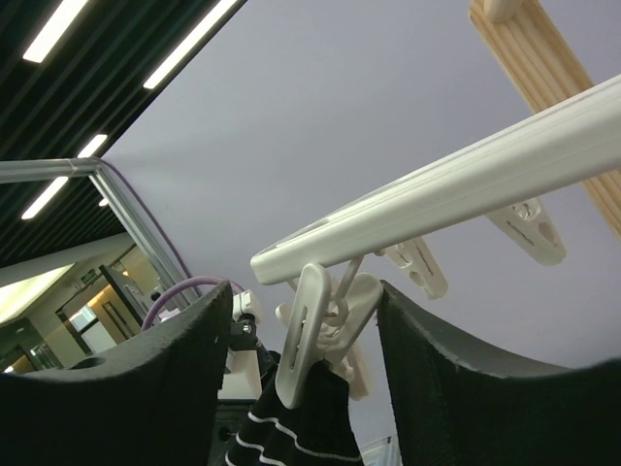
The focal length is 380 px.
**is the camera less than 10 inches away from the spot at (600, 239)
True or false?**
False

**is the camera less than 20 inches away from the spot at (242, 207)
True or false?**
False

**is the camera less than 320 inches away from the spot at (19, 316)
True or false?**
True

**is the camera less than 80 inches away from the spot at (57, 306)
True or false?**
False

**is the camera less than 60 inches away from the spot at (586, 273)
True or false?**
True

